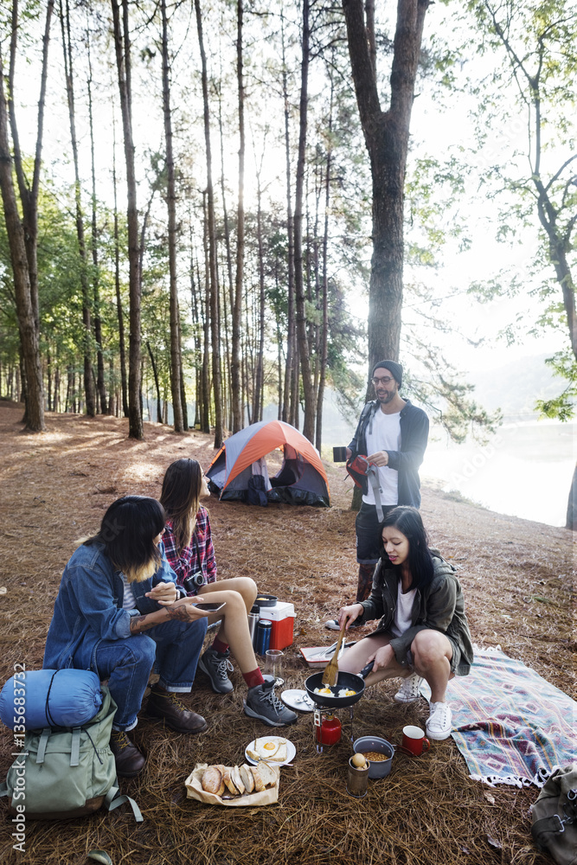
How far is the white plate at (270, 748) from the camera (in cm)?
244.5
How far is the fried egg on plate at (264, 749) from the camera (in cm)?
242.8
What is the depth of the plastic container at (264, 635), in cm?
342.2
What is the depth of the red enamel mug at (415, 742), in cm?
243.6
